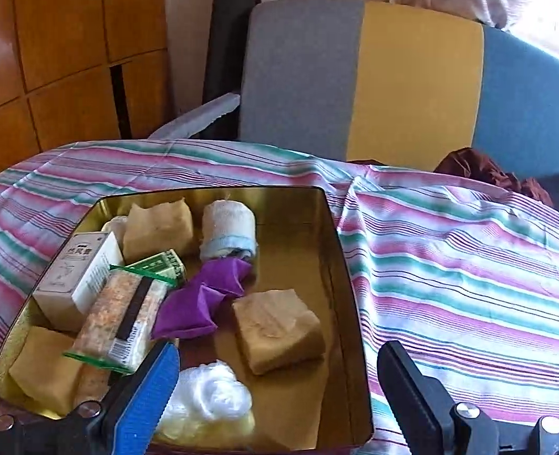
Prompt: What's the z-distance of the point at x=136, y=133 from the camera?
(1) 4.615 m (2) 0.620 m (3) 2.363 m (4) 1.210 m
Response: (4)

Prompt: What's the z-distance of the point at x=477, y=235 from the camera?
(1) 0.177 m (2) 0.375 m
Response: (2)

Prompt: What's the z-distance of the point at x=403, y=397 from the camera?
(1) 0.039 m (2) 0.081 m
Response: (2)

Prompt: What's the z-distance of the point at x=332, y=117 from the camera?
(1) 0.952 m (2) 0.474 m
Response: (1)

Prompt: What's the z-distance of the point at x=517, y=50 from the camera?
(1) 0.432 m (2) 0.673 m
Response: (2)

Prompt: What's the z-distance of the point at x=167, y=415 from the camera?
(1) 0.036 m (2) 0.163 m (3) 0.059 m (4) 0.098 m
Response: (2)

